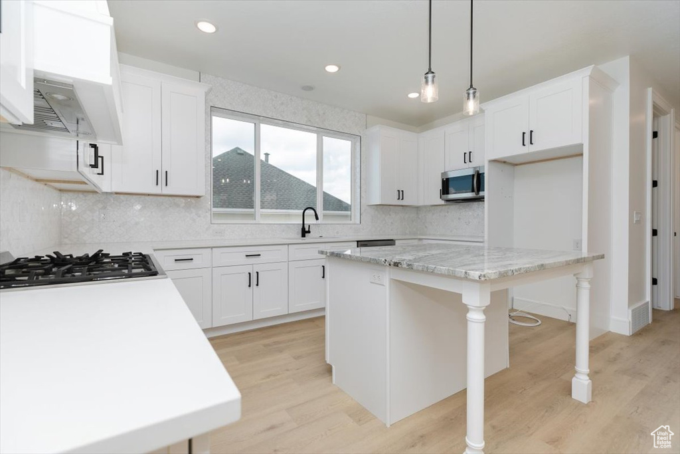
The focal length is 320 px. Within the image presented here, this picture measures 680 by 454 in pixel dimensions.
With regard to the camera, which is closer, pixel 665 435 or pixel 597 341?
pixel 665 435

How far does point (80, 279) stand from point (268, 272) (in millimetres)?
2232

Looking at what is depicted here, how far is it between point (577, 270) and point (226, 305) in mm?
2867

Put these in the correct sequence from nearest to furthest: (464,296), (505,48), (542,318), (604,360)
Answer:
(464,296), (604,360), (505,48), (542,318)

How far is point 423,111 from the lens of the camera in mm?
4734

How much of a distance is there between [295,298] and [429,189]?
2.68 meters

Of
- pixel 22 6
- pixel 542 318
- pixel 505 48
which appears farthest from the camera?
pixel 542 318

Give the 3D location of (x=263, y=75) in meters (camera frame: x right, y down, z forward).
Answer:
(-0.84, -1.68, 3.53)

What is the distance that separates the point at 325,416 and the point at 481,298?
1151mm

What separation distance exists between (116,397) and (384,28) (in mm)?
3049

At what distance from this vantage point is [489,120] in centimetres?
372

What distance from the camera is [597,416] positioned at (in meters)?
1.81

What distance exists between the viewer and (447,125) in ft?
14.9

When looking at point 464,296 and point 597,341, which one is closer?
point 464,296

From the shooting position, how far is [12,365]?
491 mm

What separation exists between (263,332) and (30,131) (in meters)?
2.50

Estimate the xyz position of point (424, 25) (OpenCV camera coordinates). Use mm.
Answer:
(707, -1681, 2658)

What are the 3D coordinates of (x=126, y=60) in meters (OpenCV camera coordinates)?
(-2.08, -1.62, 3.09)

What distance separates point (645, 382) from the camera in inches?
85.7

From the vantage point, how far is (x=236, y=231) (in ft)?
12.2

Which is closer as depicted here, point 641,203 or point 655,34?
point 655,34

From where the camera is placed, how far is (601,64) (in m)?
3.32

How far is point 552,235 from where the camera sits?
3686 millimetres
